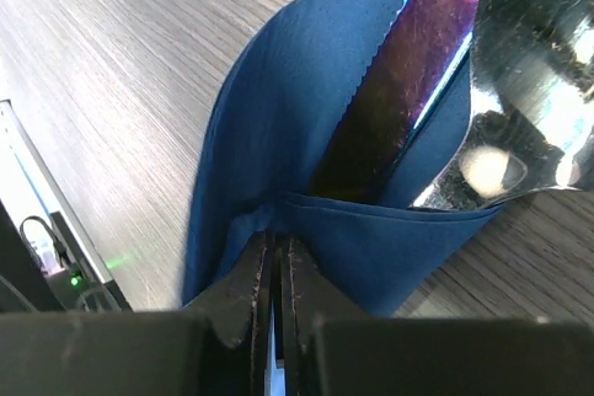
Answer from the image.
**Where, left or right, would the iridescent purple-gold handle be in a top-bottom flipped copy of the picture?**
right

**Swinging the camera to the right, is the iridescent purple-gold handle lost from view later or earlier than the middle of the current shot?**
later

